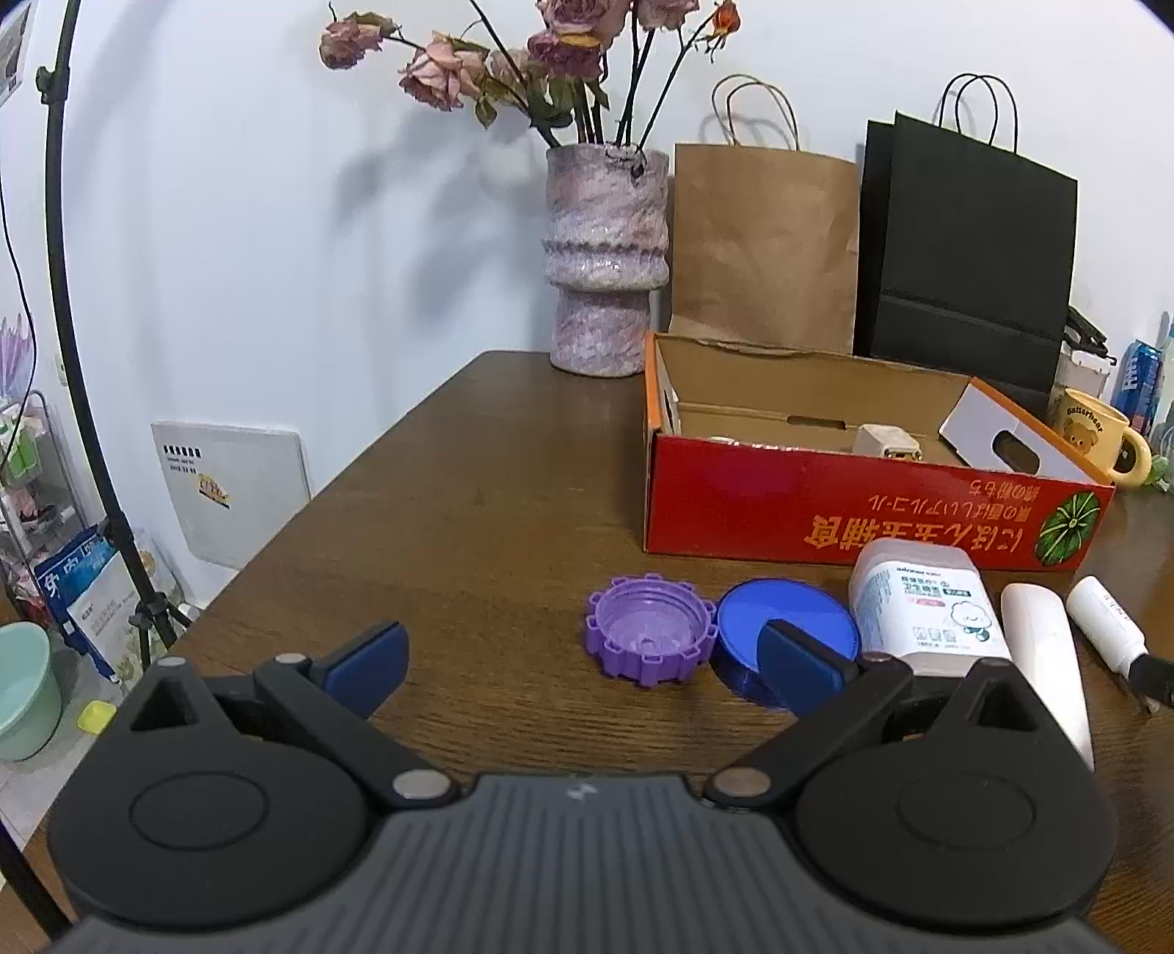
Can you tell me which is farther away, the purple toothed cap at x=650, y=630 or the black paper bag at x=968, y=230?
Between the purple toothed cap at x=650, y=630 and the black paper bag at x=968, y=230, the greater distance from the camera belongs to the black paper bag.
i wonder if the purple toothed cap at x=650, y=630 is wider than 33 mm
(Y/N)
Y
